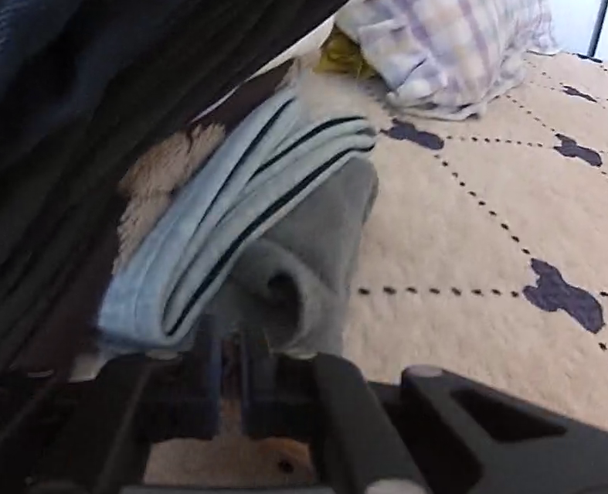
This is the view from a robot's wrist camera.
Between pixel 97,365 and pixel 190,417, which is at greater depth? pixel 97,365
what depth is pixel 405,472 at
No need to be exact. roughly 0.07m
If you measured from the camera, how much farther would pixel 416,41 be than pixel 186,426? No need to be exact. roughly 0.45m
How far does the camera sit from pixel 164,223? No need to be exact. roughly 0.23m
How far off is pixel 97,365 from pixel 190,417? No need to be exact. roughly 0.14m
